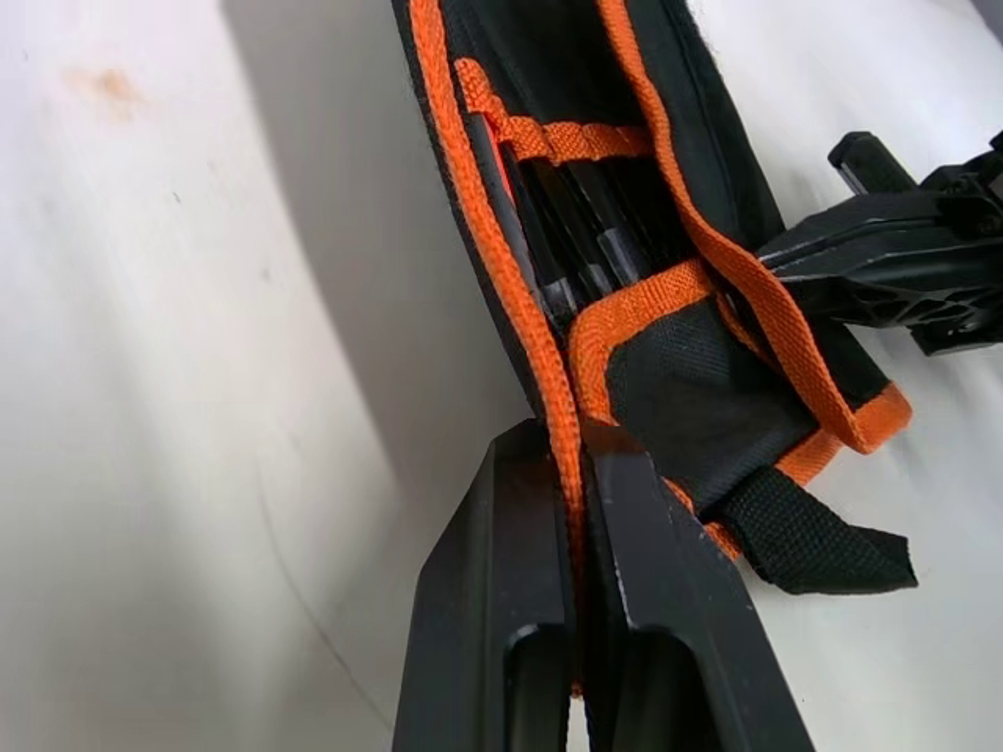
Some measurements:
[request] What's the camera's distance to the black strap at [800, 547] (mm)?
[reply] ~125 mm.
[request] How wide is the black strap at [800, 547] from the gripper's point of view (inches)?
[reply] ~0.7 in.
